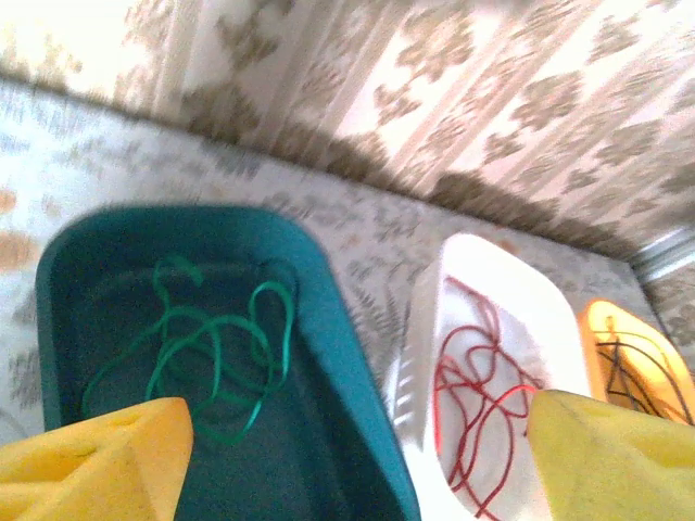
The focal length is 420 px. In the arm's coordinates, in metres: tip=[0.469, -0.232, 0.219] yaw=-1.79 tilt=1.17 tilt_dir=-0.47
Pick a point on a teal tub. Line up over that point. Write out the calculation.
Teal tub: at (326, 315)
Where the gripper would land: (181, 514)
Gap right in the picture ≈ 0.060 m
Gap up in the picture ≈ 0.116 m
Picture right, in the arm's axes = (cos(yaw), sin(yaw)) = (cos(-1.79), sin(-1.79)) = (-0.217, -0.976)
Picture up, in the arm's axes = (-sin(yaw), cos(yaw)) = (0.976, -0.217)
Move = gap right · picture right + gap up · picture up = 0.060 · (-0.217, -0.976) + 0.116 · (0.976, -0.217) = (0.100, -0.084) m
Goal = tip + move = (0.469, -0.232) + (0.100, -0.084) = (0.569, -0.316) m
Length of the move = √(0.100² + (-0.084)²) = 0.131 m
Lined up before the move (within 0.02 m)? 0.131 ≥ 0.02, so no
